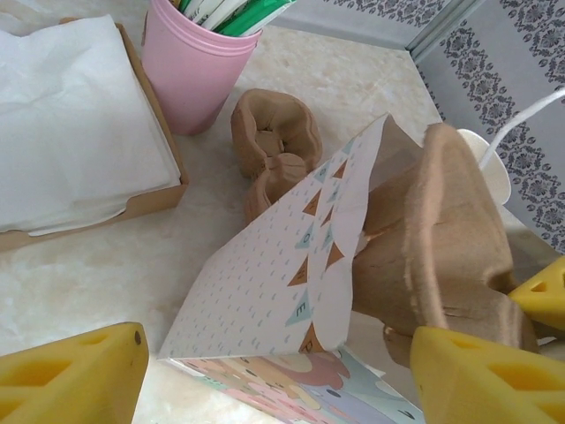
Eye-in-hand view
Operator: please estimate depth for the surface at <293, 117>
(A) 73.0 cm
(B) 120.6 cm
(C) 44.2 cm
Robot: C
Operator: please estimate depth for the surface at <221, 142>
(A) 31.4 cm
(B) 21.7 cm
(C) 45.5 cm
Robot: C
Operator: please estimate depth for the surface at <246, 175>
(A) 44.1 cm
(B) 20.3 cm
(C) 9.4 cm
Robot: A
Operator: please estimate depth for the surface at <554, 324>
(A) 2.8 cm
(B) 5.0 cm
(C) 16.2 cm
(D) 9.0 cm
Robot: C
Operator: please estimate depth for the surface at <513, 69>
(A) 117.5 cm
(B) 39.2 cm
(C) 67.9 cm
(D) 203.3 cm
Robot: C
